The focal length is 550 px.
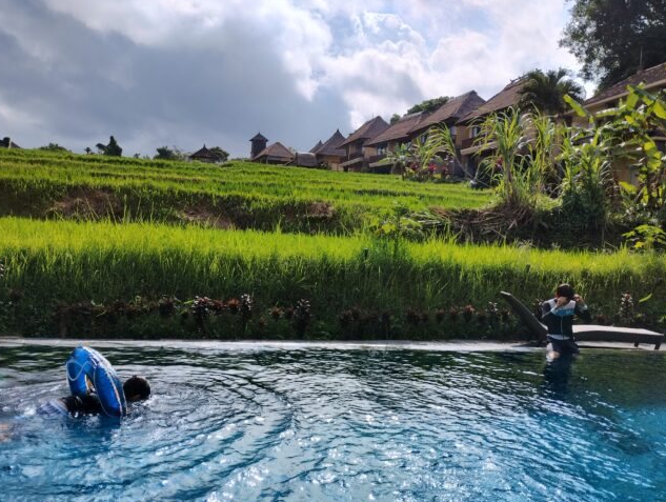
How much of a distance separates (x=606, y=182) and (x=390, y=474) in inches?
582

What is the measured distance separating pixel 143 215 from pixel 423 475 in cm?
1371

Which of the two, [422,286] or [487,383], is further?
[422,286]

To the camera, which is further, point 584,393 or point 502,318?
point 502,318

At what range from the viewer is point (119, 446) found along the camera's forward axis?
4517mm

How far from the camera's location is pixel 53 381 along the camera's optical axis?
5.77 metres

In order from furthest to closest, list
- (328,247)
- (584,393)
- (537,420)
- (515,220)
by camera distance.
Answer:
1. (515,220)
2. (328,247)
3. (584,393)
4. (537,420)

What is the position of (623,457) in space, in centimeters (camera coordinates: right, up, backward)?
(254, -180, -481)

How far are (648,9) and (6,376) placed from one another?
170 ft

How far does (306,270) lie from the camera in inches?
370

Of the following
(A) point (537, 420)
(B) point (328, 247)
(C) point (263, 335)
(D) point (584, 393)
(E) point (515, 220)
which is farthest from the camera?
(E) point (515, 220)

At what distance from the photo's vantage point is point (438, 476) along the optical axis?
4261 mm

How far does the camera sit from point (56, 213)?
50.3ft

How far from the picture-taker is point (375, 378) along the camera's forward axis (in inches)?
258

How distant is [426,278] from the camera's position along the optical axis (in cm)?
1003

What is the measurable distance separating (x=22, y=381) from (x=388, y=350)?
184 inches

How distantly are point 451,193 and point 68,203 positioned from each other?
1564cm

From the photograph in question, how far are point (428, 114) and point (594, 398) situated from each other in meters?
59.0

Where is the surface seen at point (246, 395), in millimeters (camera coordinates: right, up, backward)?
(-904, -1510, -5710)

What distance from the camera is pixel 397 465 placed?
173 inches

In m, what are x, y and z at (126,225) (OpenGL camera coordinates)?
(-4.35, 0.53, -11.50)

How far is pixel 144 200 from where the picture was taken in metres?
16.6

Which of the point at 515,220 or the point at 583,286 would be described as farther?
the point at 515,220
